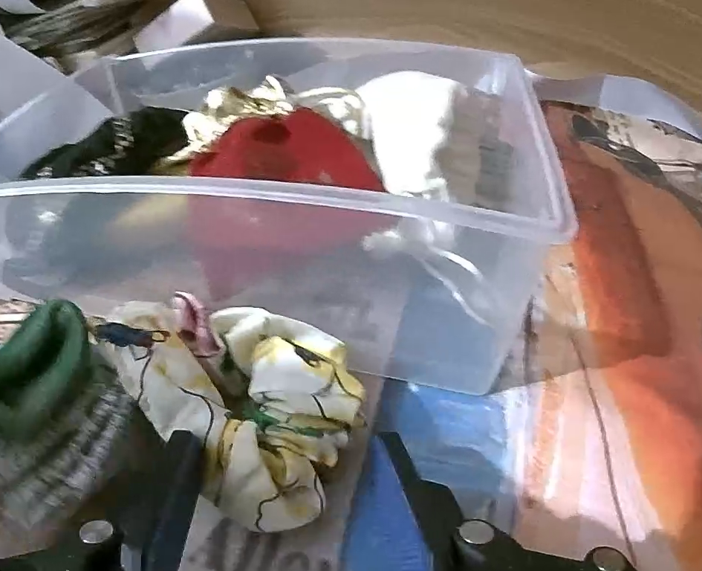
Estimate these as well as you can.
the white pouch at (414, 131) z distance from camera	15.6 centimeters
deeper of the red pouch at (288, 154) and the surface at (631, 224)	the surface at (631, 224)
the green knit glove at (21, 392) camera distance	10.0 centimeters
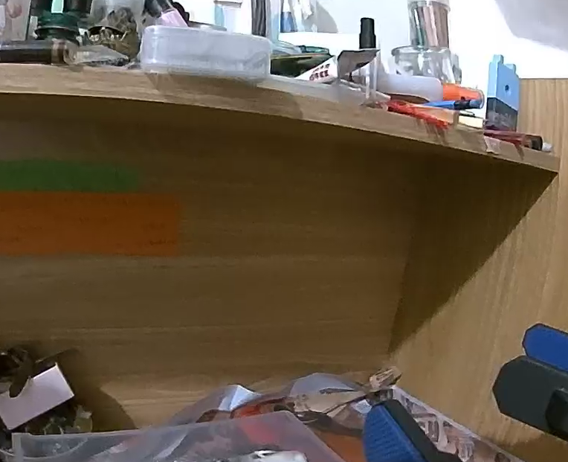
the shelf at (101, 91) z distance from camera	20.2 centimeters
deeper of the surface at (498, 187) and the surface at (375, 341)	the surface at (375, 341)
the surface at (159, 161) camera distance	43.2 centimeters
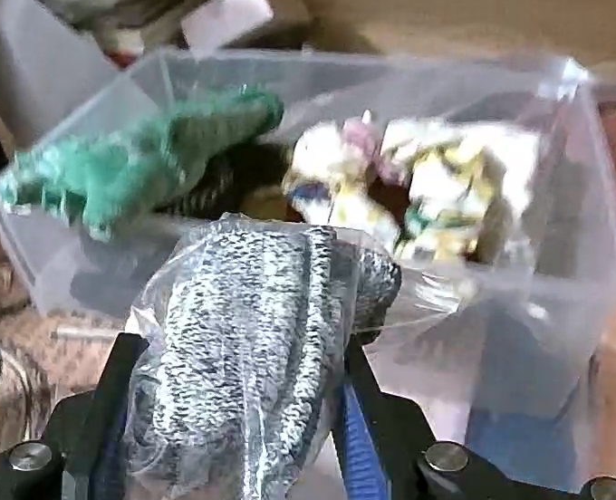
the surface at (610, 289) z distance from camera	15.3 centimeters
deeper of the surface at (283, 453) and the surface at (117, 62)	the surface at (117, 62)
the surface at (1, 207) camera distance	21.4 centimeters
